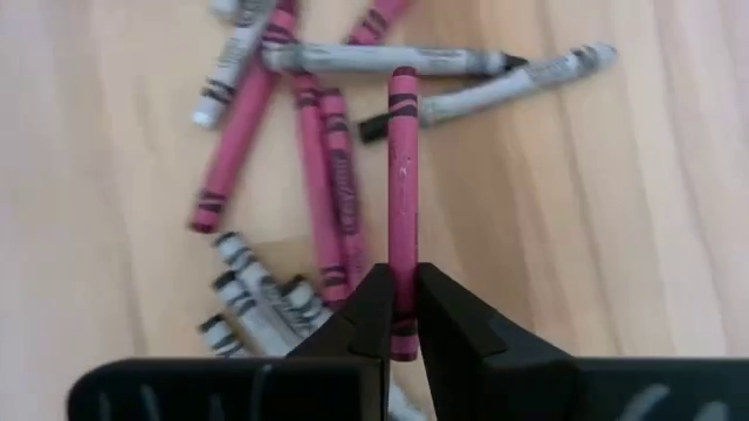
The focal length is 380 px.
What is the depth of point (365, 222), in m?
0.13
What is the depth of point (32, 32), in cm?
13.7
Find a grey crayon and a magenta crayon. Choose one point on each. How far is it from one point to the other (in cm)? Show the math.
Grey crayon: at (297, 57), depth ≈ 12.0 cm
Magenta crayon: at (404, 83), depth ≈ 10.3 cm
Difference across the image ≈ 3.5 cm
Depth difference = 12.0 − 10.3 = 1.7 cm
Straight-line distance = √(difference across the image² + depth difference²) = √(3.5² + 1.7²) = 3.9 cm
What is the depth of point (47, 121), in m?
0.14
